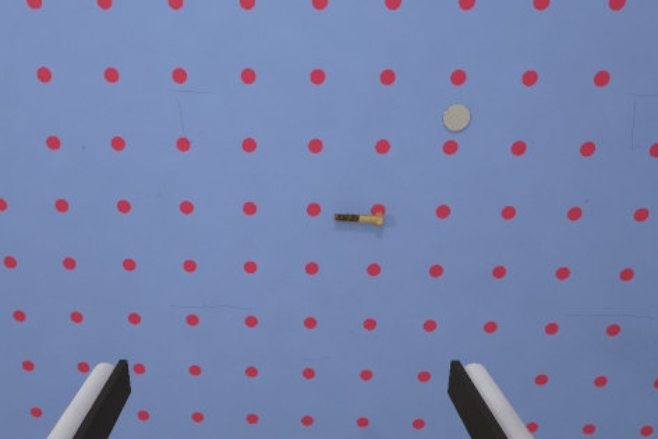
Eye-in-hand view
I'm teleoperating. How do I nudge the gripper in its own frame to get to the coin?
A: left: 121mm / down: 53mm / forward: 208mm
B: right: 121mm / down: 53mm / forward: 208mm
C: left: 121mm / up: 53mm / forward: 208mm
D: right: 121mm / up: 53mm / forward: 208mm
D
I'm teleoperating. How do I nudge the gripper in its own frame to get to the spot at (371, 57)?
A: right: 59mm / up: 95mm / forward: 211mm
B: right: 59mm / down: 95mm / forward: 211mm
C: left: 59mm / up: 95mm / forward: 211mm
D: left: 59mm / down: 95mm / forward: 211mm
A
How far is the bolt displaced sideways from the gripper fingers?
A: right: 57mm
B: left: 57mm
A
